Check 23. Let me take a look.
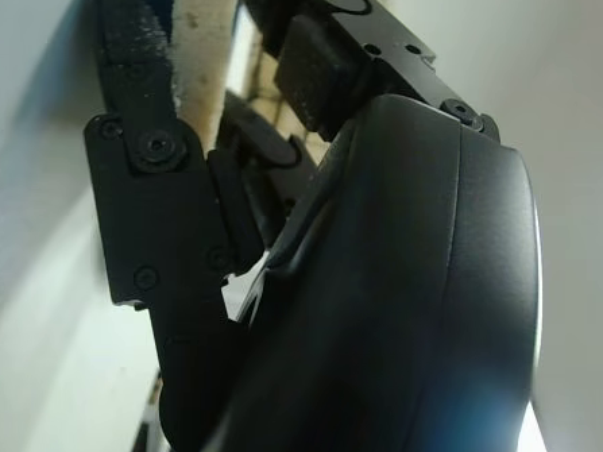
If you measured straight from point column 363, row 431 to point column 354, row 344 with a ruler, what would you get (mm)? 10
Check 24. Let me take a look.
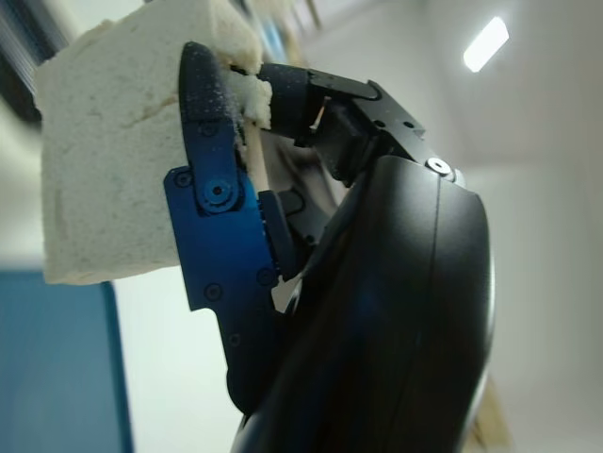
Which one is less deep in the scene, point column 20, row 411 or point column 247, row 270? point column 247, row 270
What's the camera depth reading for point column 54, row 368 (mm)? 271
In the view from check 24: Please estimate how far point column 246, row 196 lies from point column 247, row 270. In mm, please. 19
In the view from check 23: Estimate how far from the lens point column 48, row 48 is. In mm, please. 74
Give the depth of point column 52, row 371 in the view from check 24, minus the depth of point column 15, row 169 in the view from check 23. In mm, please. 193
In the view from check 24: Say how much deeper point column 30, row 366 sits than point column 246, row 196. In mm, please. 180
